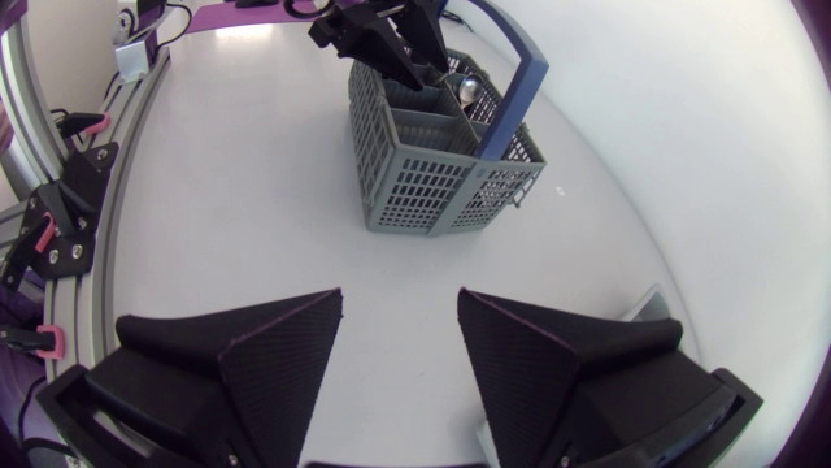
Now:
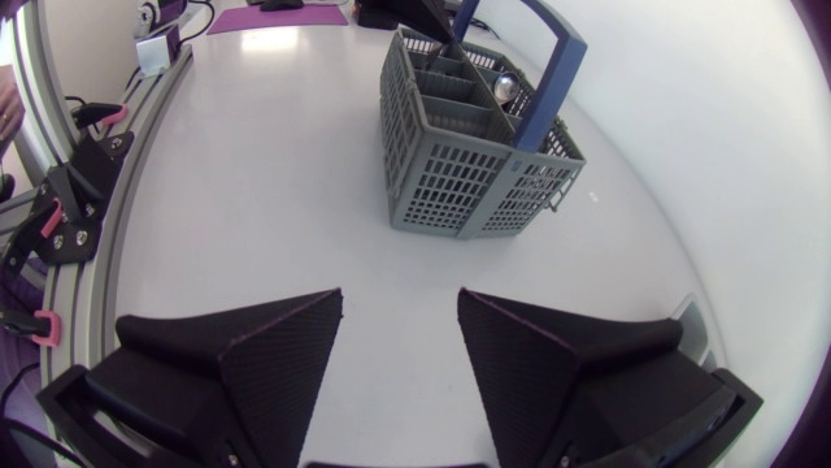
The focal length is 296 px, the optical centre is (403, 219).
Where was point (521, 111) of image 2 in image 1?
[485, 112]
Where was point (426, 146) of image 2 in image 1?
[398, 161]
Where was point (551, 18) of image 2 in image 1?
[515, 38]
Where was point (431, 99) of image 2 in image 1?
[400, 111]
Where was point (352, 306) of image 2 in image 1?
hidden
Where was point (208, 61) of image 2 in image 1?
[185, 62]
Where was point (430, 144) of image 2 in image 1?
[401, 159]
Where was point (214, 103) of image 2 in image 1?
[193, 107]
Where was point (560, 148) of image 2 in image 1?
[522, 150]
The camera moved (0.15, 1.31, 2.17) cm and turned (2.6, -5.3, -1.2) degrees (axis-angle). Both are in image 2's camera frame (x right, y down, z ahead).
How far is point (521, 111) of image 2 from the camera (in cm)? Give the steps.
Match in image 1: (485, 112)
Lens distortion: too large to triangulate
Depth ~ 29.6 cm
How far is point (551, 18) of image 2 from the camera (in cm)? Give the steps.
Match in image 1: (515, 38)
Lens distortion: too large to triangulate
Depth ~ 14.3 cm
